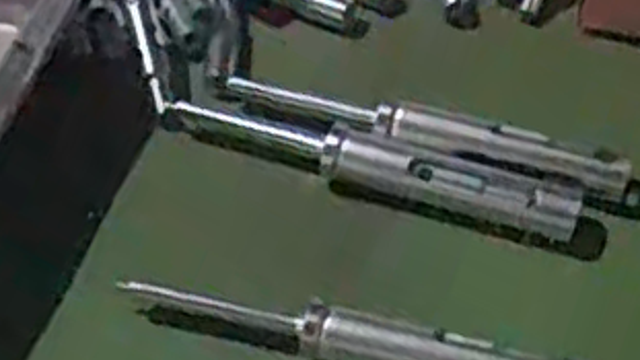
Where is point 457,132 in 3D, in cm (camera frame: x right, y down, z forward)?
(4.7, -1.6, 40.1)

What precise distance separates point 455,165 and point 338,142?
4.0 cm

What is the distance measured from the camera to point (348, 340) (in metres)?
0.347

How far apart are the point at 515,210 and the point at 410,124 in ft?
0.160

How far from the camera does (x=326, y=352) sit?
1.143 feet

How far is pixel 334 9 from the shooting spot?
0.452 m

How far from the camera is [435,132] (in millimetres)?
399

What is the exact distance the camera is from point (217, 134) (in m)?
0.424

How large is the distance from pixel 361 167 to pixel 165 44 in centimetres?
9.5

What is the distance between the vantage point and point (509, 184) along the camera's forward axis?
0.382 m

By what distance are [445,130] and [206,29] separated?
0.329 feet

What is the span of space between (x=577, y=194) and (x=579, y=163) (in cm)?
1.3

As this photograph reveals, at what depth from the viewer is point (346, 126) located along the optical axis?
15.67 inches

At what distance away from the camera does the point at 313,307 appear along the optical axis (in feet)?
1.145

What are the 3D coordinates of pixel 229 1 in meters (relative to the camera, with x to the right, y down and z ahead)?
(-0.035, -0.069, 0.449)

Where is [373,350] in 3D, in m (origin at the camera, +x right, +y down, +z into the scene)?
(0.016, 0.050, 0.345)

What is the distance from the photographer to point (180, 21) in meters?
0.444
